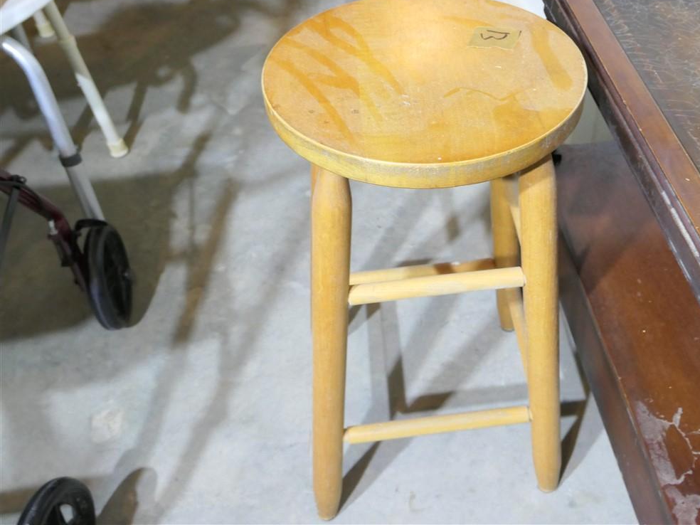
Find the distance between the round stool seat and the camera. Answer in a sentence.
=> I'd estimate 105 cm.
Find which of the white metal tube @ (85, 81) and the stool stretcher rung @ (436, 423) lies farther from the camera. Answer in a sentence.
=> I'd go with the white metal tube.
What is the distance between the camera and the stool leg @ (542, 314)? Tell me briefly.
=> 116 cm or so.
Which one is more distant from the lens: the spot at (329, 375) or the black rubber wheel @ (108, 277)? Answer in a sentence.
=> The black rubber wheel @ (108, 277) is farther.
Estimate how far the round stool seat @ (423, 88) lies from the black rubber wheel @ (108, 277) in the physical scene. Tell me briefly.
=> Estimated: 74 cm.
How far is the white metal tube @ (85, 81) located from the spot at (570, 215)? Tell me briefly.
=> ~95 cm
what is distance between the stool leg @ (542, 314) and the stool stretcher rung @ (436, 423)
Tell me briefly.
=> Close to 25 cm.
